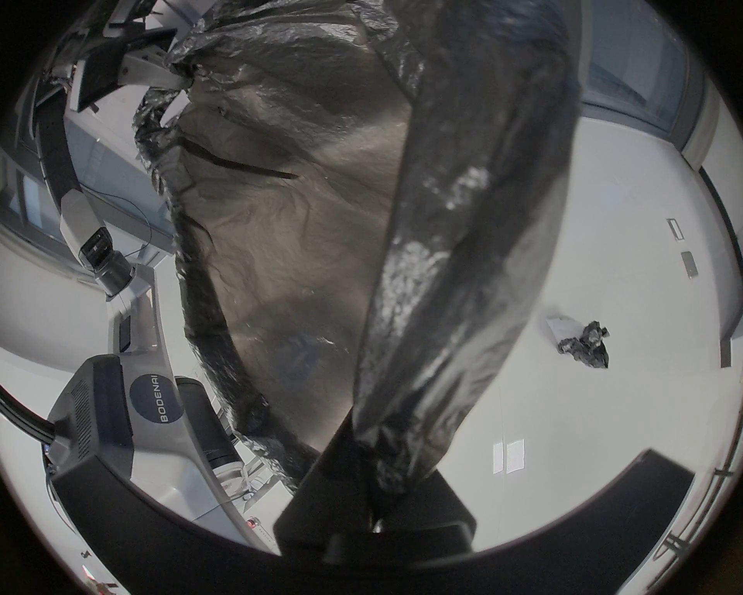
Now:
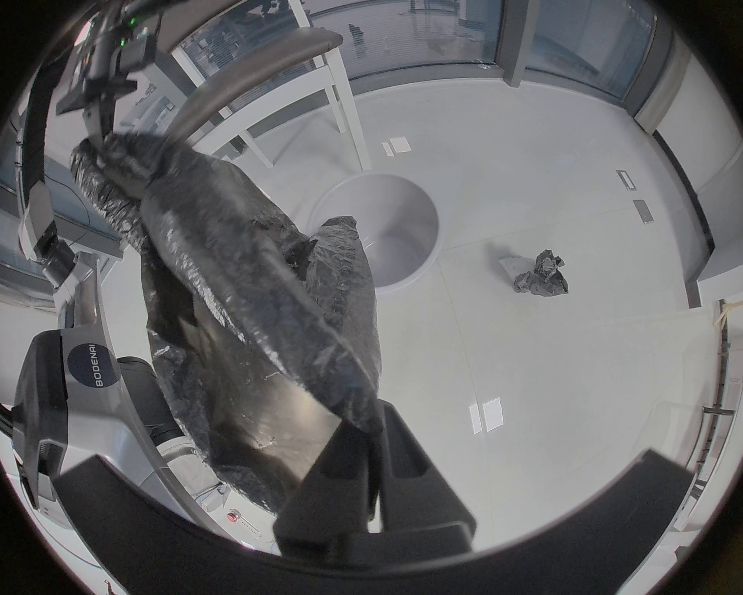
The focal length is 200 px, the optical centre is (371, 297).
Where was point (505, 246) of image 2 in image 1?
[555, 304]
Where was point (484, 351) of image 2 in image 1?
[519, 408]
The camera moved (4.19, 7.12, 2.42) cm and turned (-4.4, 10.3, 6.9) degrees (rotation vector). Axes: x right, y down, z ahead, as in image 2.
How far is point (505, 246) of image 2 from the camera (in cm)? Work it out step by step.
In image 1: (555, 304)
Lens distortion: too large to triangulate
Depth: about 49.0 cm
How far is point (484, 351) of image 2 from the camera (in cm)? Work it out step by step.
In image 1: (519, 408)
Lens distortion: too large to triangulate
Depth: about 46.1 cm
